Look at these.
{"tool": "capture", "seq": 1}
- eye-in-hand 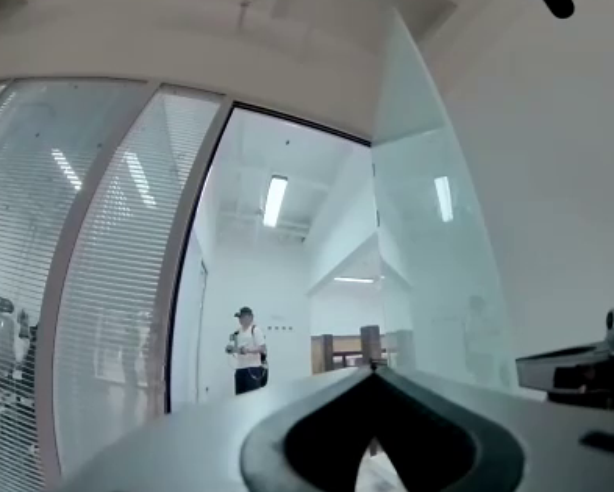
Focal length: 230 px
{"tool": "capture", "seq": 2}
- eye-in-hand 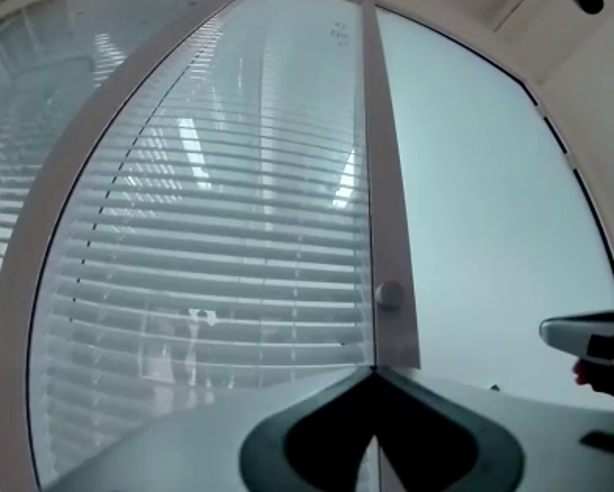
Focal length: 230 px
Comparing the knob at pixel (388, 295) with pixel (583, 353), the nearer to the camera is pixel (583, 353).
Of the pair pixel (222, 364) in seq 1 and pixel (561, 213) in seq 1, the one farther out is pixel (222, 364) in seq 1.
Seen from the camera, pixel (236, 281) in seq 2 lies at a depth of 0.24 meters.
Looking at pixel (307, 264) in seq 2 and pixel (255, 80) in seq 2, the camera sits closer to pixel (307, 264) in seq 2.
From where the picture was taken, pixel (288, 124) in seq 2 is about 0.33 meters away.
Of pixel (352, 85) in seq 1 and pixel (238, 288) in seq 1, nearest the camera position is pixel (352, 85) in seq 1.
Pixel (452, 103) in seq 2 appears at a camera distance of 0.49 meters.
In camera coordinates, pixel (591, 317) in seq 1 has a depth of 0.34 meters.
